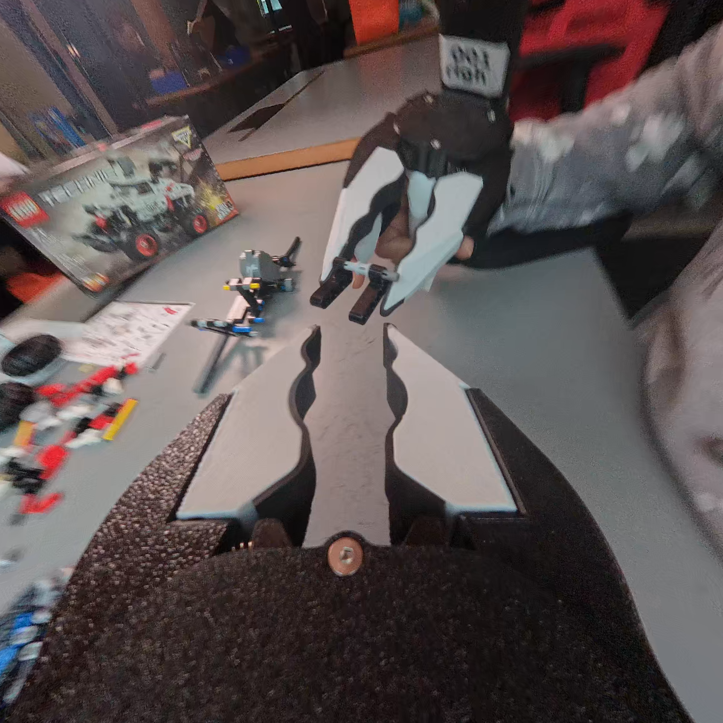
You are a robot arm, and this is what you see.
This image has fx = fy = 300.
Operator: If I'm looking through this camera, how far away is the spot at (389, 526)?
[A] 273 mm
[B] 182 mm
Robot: [B] 182 mm
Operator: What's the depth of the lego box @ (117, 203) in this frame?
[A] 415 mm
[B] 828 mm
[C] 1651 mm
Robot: [A] 415 mm
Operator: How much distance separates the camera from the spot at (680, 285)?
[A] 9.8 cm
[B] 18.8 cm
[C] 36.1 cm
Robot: [B] 18.8 cm
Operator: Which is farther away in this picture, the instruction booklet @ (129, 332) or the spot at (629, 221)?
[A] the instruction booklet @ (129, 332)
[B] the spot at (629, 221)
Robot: [A] the instruction booklet @ (129, 332)
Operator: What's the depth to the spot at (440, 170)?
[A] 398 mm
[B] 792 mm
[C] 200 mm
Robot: [C] 200 mm
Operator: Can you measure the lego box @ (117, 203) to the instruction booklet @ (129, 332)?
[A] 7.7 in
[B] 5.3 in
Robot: [A] 7.7 in
